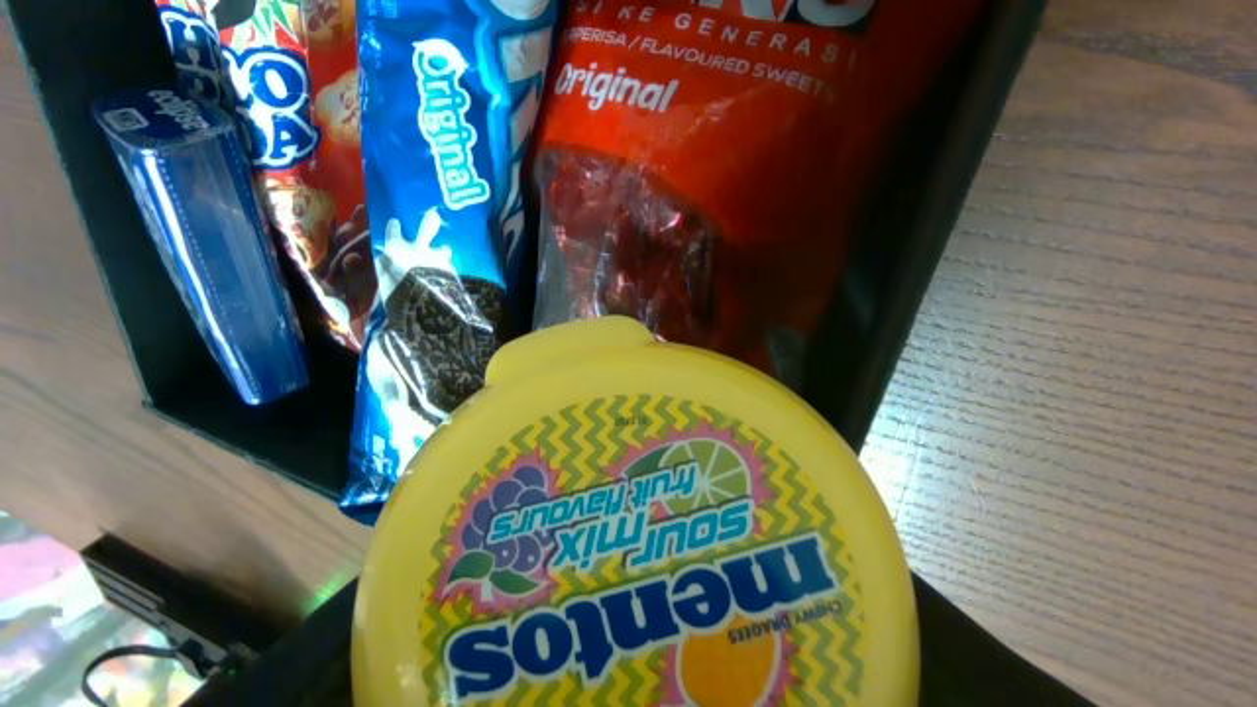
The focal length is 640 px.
<question>To bring the yellow lid toward the blue cookie packet at x=171, y=134, should the gripper drag it rightward in the image?</question>
<answer>no</answer>
<question>In a horizontally flipped copy of this photo, is the blue cookie packet at x=171, y=134 to the left or right of the yellow lid?</question>
<answer>right</answer>
<question>If the only one of the blue cookie packet at x=171, y=134 and the yellow lid left unmoved is the one nearest the lens, is the blue cookie packet at x=171, y=134 left unmoved?</question>
<answer>no</answer>
<question>Cutting a taut straight cable from the camera to each object, which object, the blue cookie packet at x=171, y=134 or the yellow lid, gets the shorter cable?</question>
<answer>the yellow lid</answer>
